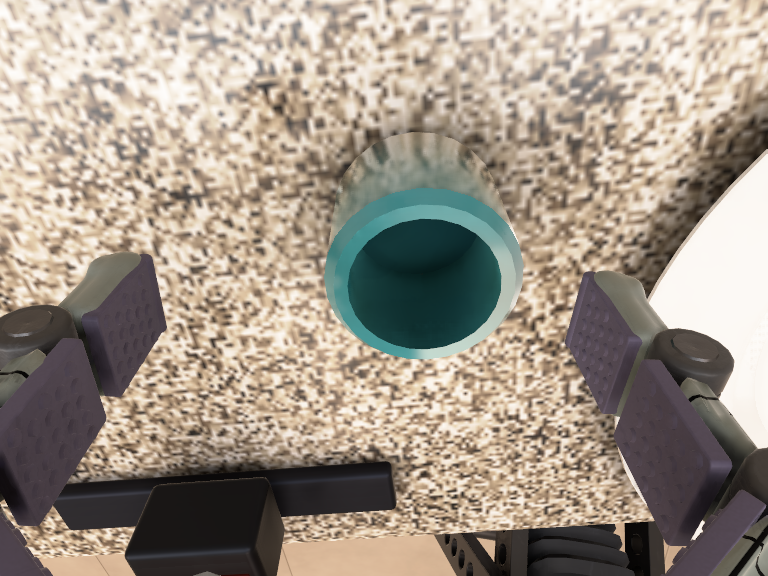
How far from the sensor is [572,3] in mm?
167

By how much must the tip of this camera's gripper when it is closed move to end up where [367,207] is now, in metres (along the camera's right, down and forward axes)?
(0.000, -0.024, 0.005)

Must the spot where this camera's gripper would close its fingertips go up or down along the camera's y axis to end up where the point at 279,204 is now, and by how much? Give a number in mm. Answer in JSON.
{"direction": "up", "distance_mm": 34}

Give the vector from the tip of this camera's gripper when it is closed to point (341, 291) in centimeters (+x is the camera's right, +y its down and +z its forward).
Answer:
(-0.8, -0.2, 1.5)

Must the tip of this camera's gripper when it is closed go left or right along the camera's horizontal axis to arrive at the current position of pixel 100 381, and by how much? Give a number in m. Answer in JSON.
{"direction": "left", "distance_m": 0.058}

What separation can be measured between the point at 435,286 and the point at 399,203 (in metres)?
0.06

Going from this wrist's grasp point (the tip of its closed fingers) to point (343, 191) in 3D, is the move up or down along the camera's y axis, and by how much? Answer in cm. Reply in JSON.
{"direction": "up", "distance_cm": 3.4}

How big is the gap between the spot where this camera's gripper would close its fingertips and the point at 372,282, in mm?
50

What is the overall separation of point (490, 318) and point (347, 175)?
6.9cm

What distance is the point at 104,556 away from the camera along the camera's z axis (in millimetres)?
1872

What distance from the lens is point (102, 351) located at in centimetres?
11.4

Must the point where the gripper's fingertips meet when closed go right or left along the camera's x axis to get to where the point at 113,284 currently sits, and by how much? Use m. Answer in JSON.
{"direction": "left", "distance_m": 0.056}

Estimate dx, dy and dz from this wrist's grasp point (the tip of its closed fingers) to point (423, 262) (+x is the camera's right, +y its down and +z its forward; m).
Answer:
(0.019, -0.012, 0.066)

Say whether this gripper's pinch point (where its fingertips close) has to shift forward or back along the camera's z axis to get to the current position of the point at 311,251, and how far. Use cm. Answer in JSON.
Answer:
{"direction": "forward", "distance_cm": 7.3}

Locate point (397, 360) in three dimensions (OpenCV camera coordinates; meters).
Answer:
(0.006, 0.032, 0.242)

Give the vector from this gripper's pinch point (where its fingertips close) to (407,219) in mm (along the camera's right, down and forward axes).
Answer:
(10, -21, 3)

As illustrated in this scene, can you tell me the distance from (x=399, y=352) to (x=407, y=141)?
68 millimetres

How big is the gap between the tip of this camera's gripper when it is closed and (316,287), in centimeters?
8.5

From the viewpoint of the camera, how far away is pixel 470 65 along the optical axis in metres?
0.18

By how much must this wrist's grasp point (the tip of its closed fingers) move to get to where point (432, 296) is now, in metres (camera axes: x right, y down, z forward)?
(0.021, 0.000, 0.052)
